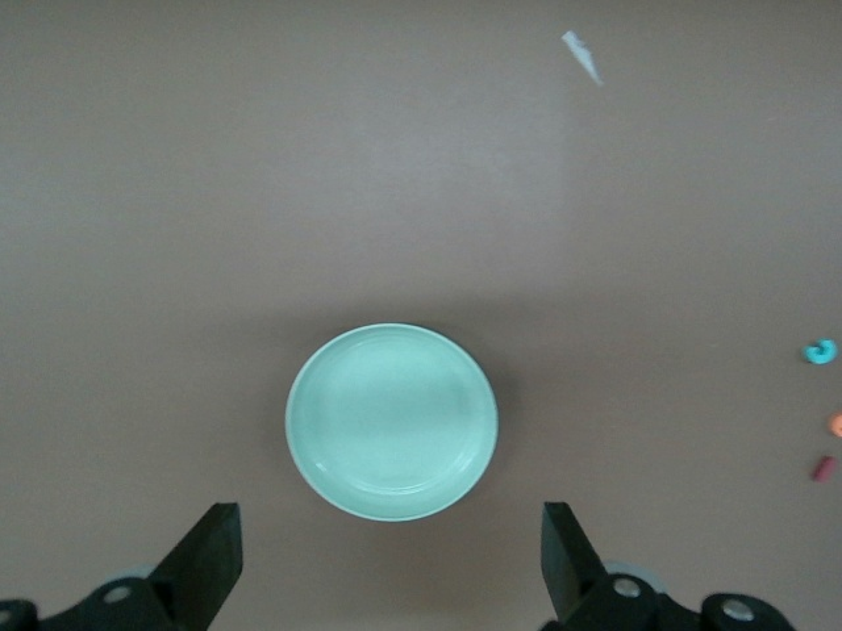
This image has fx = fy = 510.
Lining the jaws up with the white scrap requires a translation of 14.3 cm to the right and 27.8 cm up.
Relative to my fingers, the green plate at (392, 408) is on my left.
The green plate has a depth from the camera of 49.6 cm.
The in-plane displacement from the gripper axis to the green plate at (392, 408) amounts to 2.2 cm to the left and 5.1 cm down.
